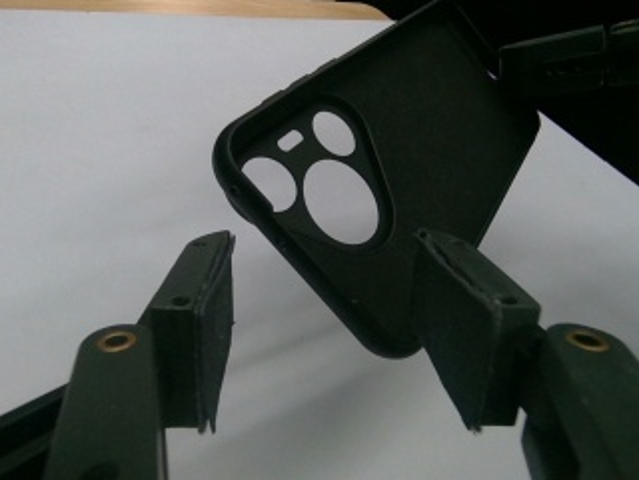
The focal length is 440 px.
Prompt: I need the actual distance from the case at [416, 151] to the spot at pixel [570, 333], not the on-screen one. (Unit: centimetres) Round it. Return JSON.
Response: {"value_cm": 10}

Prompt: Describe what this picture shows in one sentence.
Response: A black phone case with camera cutouts is tilted above a white surface, with two dark gripper fingers in the foreground and another dark mechanical part at the top right.

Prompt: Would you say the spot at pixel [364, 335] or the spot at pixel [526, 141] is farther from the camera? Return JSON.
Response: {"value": "spot at pixel [526, 141]"}

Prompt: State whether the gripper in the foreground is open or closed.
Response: The gripper is open.

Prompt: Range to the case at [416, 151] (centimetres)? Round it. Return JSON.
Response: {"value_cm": 16}

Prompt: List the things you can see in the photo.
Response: A black phone case, two dark gripper fingers, a white surface, a dark mechanical part at the top right and a strip of wood-coloured material at the top are in view.

